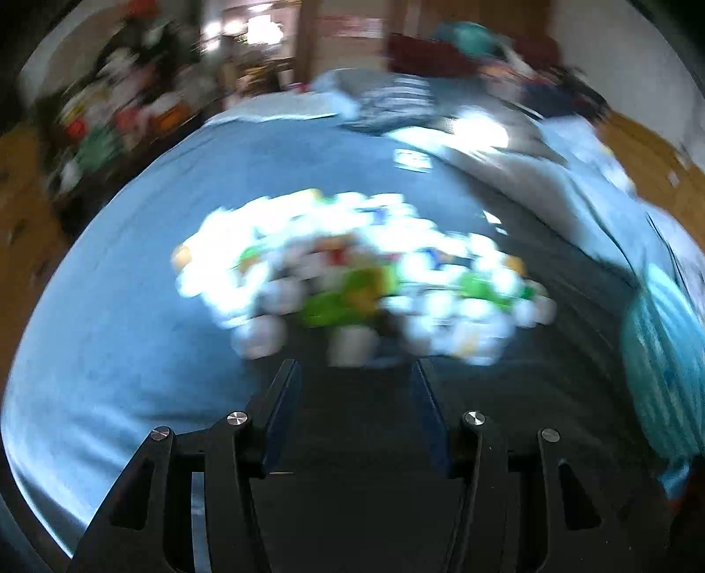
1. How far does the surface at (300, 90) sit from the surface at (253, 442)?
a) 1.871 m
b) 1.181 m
a) 1.871 m
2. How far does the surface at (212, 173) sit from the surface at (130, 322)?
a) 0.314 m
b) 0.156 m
a) 0.314 m
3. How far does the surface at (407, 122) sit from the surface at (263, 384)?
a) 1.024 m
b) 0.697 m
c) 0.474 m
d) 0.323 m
b) 0.697 m
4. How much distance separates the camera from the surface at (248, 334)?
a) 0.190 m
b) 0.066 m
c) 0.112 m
a) 0.190 m
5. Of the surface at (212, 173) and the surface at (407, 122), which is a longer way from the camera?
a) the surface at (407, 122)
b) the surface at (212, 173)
a) the surface at (407, 122)
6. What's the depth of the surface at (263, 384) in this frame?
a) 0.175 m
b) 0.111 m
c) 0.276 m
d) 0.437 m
a) 0.175 m
